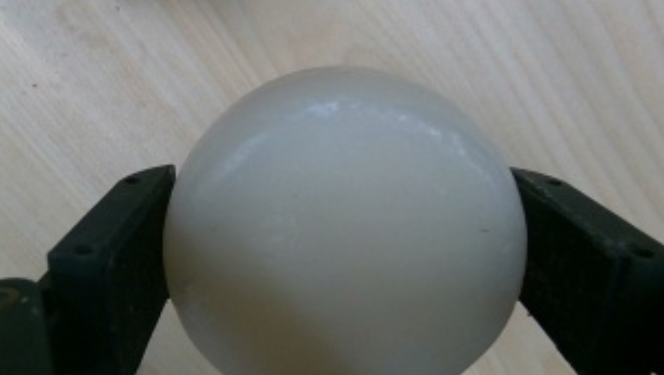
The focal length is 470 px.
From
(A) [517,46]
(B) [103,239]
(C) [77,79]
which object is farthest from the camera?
(A) [517,46]

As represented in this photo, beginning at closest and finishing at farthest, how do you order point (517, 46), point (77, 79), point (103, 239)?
point (103, 239) < point (77, 79) < point (517, 46)

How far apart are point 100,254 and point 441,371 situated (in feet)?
0.204

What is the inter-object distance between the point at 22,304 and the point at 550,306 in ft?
0.273

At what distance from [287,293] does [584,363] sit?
0.048 meters

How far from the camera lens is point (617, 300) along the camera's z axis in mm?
72

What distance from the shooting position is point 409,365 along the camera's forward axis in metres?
0.087

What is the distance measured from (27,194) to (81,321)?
0.139 meters

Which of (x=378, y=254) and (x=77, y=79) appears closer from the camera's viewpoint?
(x=378, y=254)

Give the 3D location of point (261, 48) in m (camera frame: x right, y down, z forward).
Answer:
(-0.027, -0.052, 0.173)

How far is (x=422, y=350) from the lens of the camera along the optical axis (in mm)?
86

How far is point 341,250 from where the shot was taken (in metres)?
0.079

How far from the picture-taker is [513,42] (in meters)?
0.186

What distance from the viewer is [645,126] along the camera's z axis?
20.5cm

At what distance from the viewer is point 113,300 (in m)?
0.066

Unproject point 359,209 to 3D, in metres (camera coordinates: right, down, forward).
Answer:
(0.004, 0.003, 0.077)

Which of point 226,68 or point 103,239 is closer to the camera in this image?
point 103,239

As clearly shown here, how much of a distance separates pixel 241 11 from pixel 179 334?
0.453 ft

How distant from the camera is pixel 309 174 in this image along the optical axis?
75mm

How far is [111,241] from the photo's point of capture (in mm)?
67

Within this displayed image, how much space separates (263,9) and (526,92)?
10.9 centimetres

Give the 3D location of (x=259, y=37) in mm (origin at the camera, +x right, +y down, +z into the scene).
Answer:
(-27, -56, 172)
